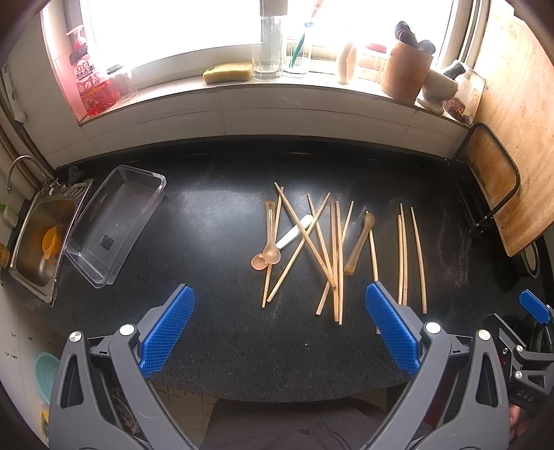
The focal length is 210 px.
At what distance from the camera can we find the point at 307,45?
0.33 metres

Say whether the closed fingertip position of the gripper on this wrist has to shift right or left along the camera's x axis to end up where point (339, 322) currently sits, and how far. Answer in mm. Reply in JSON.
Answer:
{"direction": "right", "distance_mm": 102}

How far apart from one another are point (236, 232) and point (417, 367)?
37.9 cm

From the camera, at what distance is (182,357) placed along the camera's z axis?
0.29 m

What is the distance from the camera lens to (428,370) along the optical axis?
0.144 feet

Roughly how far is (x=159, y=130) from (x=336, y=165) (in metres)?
0.47

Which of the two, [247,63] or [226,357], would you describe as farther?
[247,63]

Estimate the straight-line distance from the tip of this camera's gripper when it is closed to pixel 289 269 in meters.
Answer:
0.25

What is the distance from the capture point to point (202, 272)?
36.5 centimetres

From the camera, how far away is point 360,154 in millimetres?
514

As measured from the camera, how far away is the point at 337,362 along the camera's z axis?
29.1 centimetres

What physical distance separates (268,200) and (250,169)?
108 mm

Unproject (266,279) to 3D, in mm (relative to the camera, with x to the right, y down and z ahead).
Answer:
(-17, 89, 357)

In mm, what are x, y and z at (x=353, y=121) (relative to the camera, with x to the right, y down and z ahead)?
(183, -253, 441)

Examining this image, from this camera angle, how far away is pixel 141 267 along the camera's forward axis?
1.190 ft

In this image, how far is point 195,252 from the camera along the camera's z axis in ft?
1.26

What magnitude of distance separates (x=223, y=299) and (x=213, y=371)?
131mm

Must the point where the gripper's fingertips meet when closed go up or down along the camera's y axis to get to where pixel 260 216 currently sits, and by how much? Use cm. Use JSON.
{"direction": "up", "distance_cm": 5.7}

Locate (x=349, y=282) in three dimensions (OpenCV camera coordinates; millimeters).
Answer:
(132, 100, 361)

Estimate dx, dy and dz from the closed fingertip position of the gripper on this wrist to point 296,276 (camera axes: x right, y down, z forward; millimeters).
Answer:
(35, 51, 237)

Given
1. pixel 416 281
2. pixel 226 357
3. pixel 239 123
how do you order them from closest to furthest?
pixel 226 357 → pixel 416 281 → pixel 239 123

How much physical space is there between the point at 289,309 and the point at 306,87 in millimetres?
436

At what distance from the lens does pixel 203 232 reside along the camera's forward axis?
0.41 m

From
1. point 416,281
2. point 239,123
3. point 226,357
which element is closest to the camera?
point 226,357

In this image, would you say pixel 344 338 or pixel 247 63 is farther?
pixel 247 63

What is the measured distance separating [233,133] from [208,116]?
0.08 metres

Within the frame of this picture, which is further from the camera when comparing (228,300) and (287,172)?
(287,172)
